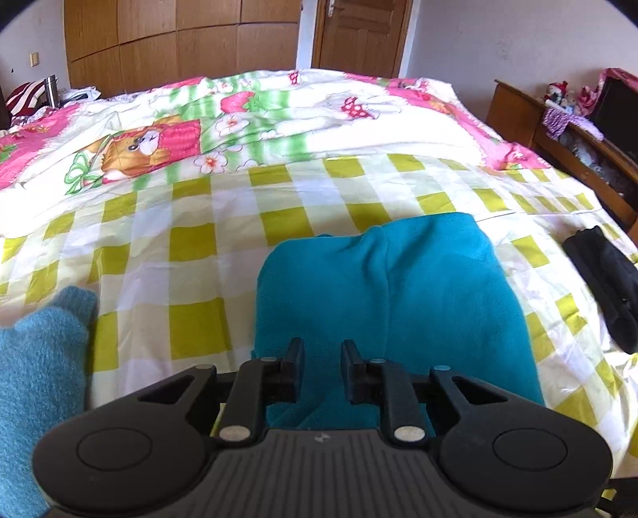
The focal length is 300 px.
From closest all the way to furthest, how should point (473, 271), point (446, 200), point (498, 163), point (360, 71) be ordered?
point (473, 271)
point (446, 200)
point (498, 163)
point (360, 71)

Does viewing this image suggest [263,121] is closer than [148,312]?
No

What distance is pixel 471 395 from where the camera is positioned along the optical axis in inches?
2.92

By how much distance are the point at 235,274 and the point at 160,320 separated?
87mm

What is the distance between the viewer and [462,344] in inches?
7.65

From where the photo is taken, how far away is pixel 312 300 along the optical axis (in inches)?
7.91

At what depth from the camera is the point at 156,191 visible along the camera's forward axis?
0.351 metres

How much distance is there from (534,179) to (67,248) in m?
0.894

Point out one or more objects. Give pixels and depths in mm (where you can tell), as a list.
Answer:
- teal fleece garment [399, 287]: 217 mm
- checked bedsheet [199, 255]: 291 mm
- light blue fuzzy garment [36, 359]
- wooden dresser [558, 136]
- black garment [606, 279]

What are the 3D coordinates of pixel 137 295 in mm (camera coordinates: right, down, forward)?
(-171, 16, 240)

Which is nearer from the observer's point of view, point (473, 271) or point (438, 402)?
point (438, 402)

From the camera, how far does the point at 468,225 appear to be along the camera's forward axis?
9.63 inches

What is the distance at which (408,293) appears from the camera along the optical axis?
21.6 centimetres

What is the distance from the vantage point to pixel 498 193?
42.5 cm

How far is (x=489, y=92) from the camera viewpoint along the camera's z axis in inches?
61.13

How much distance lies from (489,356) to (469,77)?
2383 millimetres

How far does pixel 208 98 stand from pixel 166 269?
495 millimetres

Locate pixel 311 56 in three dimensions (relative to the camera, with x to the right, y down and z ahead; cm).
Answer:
(-7.8, -190.3, 204.8)
